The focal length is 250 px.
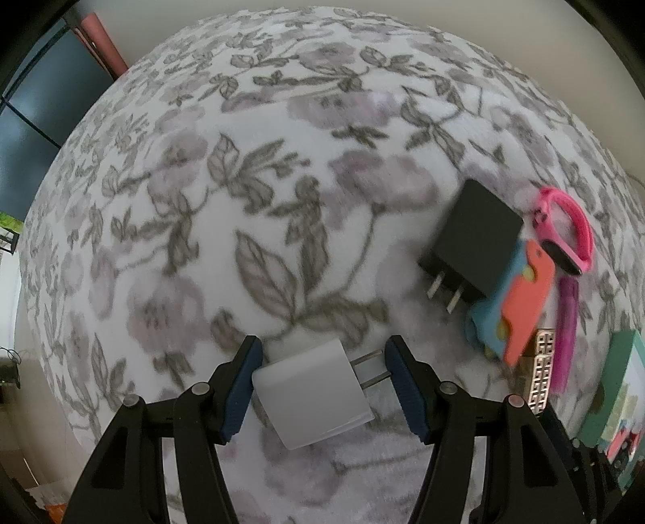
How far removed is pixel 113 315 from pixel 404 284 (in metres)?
0.210

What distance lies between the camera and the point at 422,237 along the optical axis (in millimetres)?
132

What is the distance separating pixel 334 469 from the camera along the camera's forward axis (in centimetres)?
11.0

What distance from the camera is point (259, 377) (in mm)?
96

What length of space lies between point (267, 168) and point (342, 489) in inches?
8.18

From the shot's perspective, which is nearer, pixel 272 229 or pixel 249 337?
pixel 249 337

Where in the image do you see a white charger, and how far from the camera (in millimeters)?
[313, 397], 95 millimeters

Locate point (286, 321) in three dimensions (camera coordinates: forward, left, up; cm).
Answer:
(12.9, 1.9, -2.4)

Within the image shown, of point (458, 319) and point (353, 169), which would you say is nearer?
point (458, 319)

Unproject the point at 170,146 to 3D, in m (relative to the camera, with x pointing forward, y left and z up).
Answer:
(0.159, 0.127, 0.110)

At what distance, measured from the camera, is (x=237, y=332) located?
0.130 meters

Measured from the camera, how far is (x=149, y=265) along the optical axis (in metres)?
0.145

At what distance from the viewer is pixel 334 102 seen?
0.143 m

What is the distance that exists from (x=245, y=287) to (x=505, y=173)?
0.637 ft

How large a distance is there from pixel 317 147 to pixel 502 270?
13.5 centimetres

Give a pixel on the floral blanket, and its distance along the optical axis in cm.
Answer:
[250, 194], 14.8 cm

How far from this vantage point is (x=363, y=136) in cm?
14.9

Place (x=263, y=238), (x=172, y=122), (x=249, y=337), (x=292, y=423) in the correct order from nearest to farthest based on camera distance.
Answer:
(x=292, y=423) < (x=249, y=337) < (x=263, y=238) < (x=172, y=122)

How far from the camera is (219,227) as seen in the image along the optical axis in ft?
0.474
